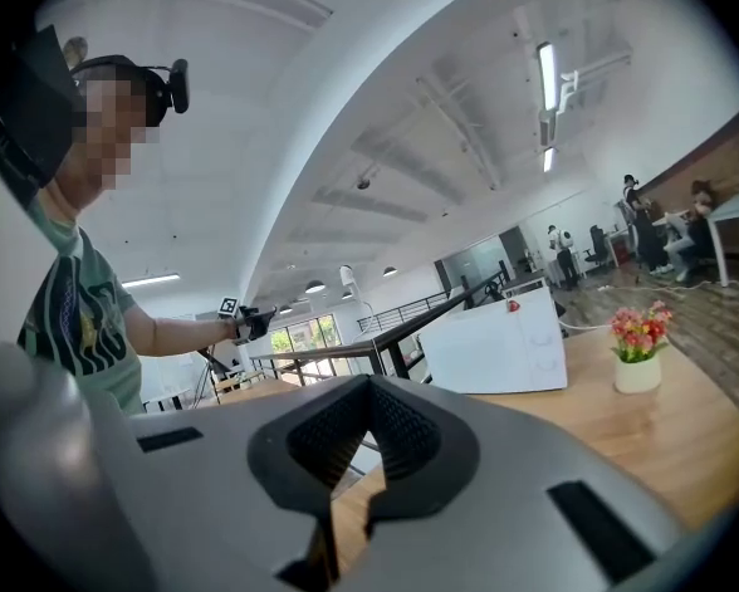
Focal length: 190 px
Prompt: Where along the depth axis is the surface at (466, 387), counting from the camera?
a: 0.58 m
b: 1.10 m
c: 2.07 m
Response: a

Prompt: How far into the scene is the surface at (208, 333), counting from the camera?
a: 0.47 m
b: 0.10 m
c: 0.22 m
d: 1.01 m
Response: a

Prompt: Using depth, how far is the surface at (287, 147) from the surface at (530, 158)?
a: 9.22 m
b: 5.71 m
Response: b

